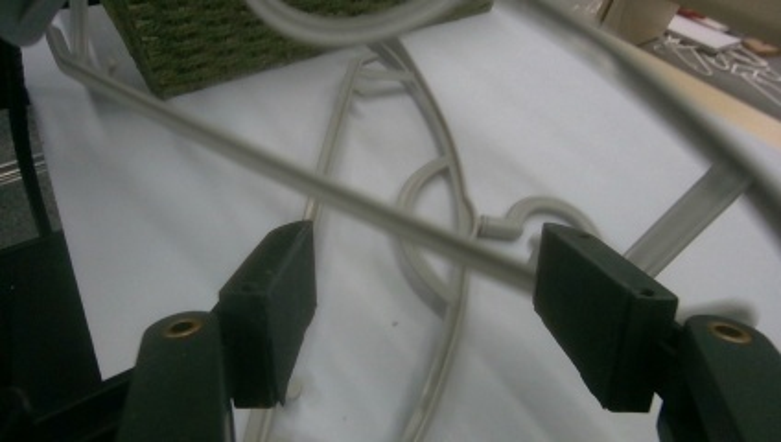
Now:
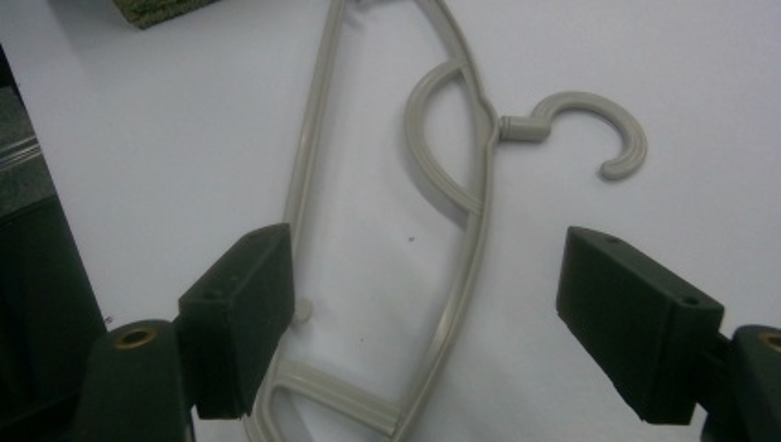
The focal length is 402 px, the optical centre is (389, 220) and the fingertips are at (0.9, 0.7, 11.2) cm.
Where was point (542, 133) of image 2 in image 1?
[515, 233]
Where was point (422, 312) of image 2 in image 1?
[402, 393]
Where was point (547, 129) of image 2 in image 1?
[520, 229]
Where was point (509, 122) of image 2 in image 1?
[487, 221]
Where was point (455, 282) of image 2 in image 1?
[435, 362]
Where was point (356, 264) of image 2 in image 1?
[344, 344]
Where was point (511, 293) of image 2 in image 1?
[481, 382]
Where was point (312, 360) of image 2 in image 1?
[297, 435]
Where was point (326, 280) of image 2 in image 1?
[315, 358]
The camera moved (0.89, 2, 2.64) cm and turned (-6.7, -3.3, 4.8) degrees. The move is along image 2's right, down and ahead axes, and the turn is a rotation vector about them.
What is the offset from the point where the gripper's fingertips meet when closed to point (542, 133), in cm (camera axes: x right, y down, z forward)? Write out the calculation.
Match in image 1: (515, 233)
Lens distortion: small
Without the rotation = (515, 233) rotated by (6.7, 3.3, -4.8) degrees = (540, 174)
Parallax in y = 174 − 133 = 41 px
Pixels from centre = 174 − 220 = -46 px
Depth = (focal length × move down − pixels from centre × move ahead) ÷ parallax = (402 × 2 − (-46) × 2.64) ÷ 41 = (804 − (-121.44)) ÷ 41 = 925.44 ÷ 41 = 22.6 cm
Right of the camera = (x − centre x) × depth ÷ focal length = (542 − 389) × 22.6 ÷ 402 = 8.6 cm
Down from the camera = (y − centre y) × depth ÷ focal length = (133 − 220) × 22.6 ÷ 402 = -4.9 cm
From the fingertips = (right, down, depth) − fingertips = (8.6, -4.9, 22.6) − (0.9, 0.7, 11.2) = (7.7, -5.6, 11.4) cm
Would the fingertips close on that exact spot? no
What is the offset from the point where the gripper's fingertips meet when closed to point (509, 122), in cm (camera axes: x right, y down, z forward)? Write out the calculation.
Match in image 1: (487, 221)
Lens distortion: small
Without the rotation = (487, 221) rotated by (6.7, 3.3, -4.8) degrees = (511, 164)
Parallax in y = 164 − 122 = 42 px
Pixels from centre = 164 − 220 = -56 px
Depth = (focal length × move down − pixels from centre × move ahead) ÷ parallax = (402 × 2 − (-56) × 2.64) ÷ 42 = (804 − (-147.84)) ÷ 42 = 951.84 ÷ 42 = 22.7 cm
Right of the camera = (x − centre x) × depth ÷ focal length = (509 − 389) × 22.7 ÷ 402 = 6.8 cm
Down from the camera = (y − centre y) × depth ÷ focal length = (122 − 220) × 22.7 ÷ 402 = -5.5 cm
From the fingertips = (right, down, depth) − fingertips = (6.8, -5.5, 22.7) − (0.9, 0.7, 11.2) = (5.9, -6.2, 11.5) cm
Would the fingertips close on that exact spot? no
